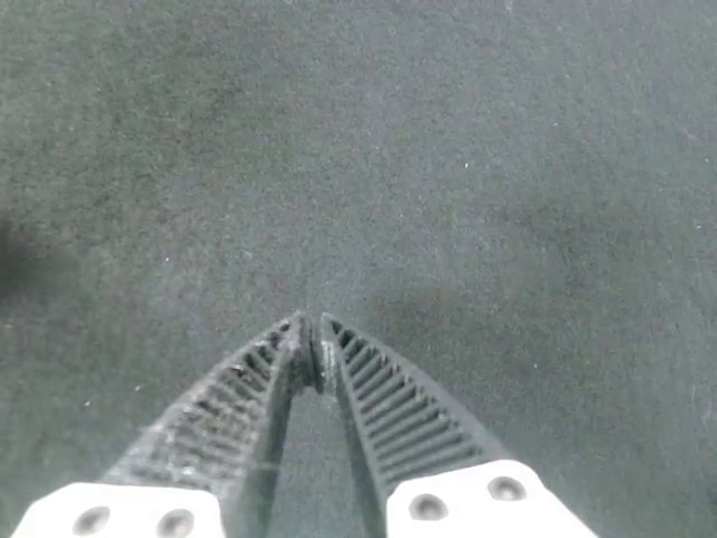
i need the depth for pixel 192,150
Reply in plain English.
As far as I can tell, pixel 192,150 is 188mm from the camera.
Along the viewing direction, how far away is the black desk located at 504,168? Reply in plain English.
The scene depth at the black desk located at 504,168 is 203mm.
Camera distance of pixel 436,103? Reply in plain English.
The camera sees pixel 436,103 at a depth of 208mm.
